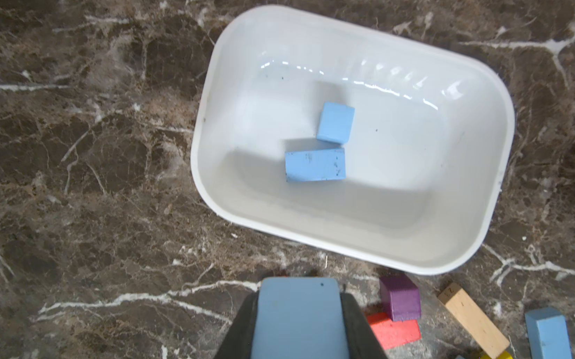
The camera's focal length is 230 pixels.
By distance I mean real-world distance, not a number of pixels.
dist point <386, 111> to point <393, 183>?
about 7.1 cm
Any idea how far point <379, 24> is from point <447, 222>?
about 19.8 cm
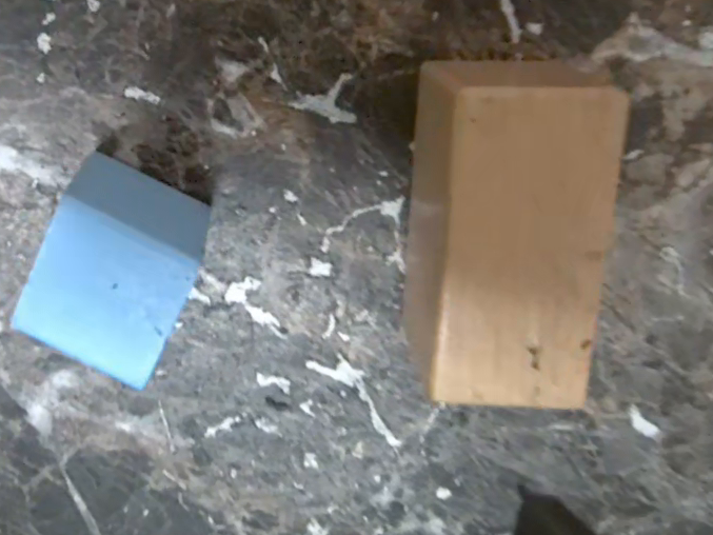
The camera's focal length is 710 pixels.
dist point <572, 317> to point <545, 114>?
about 3.8 cm
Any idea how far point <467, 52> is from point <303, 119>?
about 3.7 cm
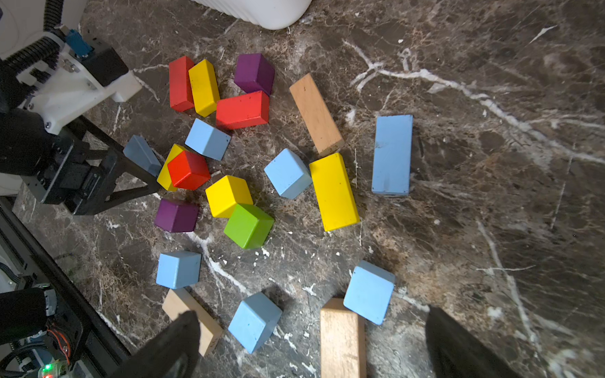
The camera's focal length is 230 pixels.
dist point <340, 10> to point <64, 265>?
about 52.3 cm
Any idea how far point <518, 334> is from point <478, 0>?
about 24.4 cm
